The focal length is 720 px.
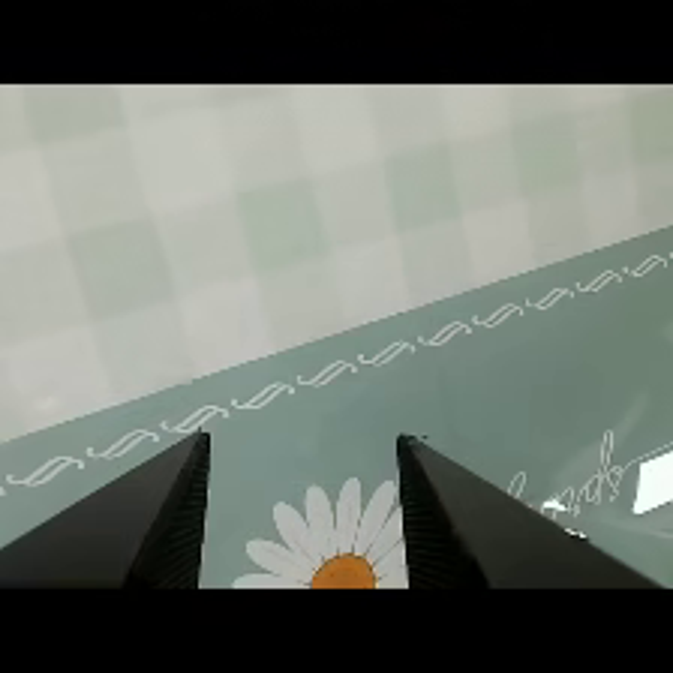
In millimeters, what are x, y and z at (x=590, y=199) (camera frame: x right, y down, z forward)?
(156, -84, 406)

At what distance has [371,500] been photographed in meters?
0.378

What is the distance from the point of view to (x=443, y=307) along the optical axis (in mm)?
380

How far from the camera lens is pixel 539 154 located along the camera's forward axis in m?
0.391

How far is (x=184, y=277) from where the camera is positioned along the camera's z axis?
1.085ft

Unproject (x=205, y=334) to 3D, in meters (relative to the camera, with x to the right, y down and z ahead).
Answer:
(-0.050, -0.006, 0.337)

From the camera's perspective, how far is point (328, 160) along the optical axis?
35.0 cm

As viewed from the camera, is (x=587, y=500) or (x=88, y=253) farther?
(x=587, y=500)

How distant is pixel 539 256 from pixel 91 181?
0.238 m

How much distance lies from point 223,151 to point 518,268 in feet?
0.564

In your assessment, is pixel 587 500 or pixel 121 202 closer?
pixel 121 202

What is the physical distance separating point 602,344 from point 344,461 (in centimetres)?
17.2

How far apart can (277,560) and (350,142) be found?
0.691 ft

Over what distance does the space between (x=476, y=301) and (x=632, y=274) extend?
4.23 inches

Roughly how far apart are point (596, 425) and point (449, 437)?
10.0cm

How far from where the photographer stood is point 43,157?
30.5 centimetres

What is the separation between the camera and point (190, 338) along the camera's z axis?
33.5 centimetres

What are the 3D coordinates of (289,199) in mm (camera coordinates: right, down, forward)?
(-11, -71, 344)

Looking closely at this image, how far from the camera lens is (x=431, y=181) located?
0.370 metres

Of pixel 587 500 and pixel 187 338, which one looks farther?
pixel 587 500

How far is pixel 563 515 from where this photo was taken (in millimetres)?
425
